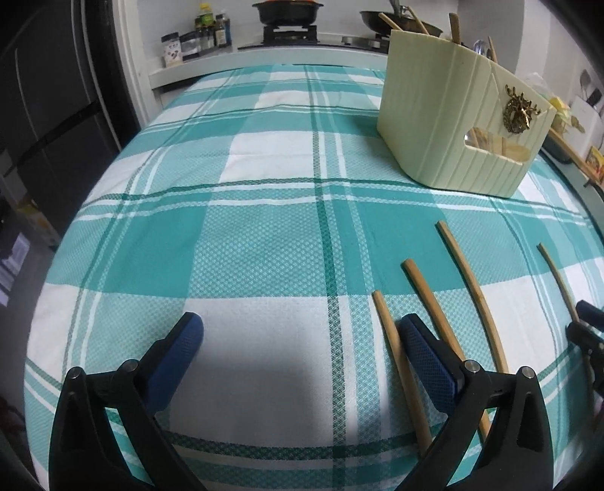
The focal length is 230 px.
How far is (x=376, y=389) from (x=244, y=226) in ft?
0.391

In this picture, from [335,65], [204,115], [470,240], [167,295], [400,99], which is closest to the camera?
[167,295]

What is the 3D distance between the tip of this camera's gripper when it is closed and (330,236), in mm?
48

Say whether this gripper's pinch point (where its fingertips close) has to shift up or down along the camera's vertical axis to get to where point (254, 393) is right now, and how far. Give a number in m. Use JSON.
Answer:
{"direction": "down", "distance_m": 0.030}

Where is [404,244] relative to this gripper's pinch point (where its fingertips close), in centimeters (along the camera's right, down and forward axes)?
(6.7, -3.8, 0.7)

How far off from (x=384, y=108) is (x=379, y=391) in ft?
0.809

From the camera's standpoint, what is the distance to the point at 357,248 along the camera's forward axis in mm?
135

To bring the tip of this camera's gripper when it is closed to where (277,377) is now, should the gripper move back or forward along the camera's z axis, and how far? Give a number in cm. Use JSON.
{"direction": "back", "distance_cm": 3.6}

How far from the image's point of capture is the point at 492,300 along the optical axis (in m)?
0.111

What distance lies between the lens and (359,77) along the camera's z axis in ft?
1.306

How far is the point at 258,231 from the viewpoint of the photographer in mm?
143

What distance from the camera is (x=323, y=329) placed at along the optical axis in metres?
0.108

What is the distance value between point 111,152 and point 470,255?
88.6 centimetres

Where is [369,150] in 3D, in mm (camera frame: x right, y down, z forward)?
(66, -95, 202)

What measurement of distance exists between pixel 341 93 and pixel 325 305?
35.1 centimetres

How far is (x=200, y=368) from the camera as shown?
0.311ft

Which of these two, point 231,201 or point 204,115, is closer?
point 231,201

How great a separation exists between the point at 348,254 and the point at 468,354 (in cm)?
9.3

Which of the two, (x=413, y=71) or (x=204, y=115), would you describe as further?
(x=204, y=115)

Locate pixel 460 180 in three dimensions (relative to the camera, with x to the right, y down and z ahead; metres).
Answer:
(0.140, -0.060, 0.162)

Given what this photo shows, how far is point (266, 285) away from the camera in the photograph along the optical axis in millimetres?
121

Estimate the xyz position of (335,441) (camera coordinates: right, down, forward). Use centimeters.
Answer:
(1.6, 8.4, 7.6)

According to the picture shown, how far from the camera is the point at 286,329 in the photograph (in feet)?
0.353

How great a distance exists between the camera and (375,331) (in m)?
0.106

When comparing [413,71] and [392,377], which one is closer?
[392,377]

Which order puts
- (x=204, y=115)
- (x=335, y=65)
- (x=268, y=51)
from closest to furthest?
1. (x=204, y=115)
2. (x=268, y=51)
3. (x=335, y=65)

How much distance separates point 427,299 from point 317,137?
18.0cm
